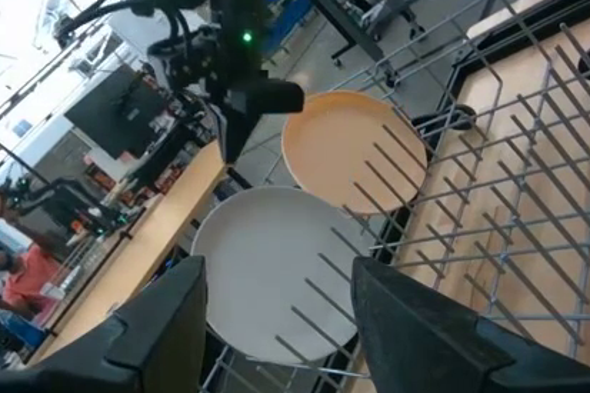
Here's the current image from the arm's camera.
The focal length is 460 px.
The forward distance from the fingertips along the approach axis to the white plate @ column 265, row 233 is 37.2 cm.
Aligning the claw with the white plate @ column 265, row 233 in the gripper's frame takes 1.8 cm to the right and 16.1 cm down.
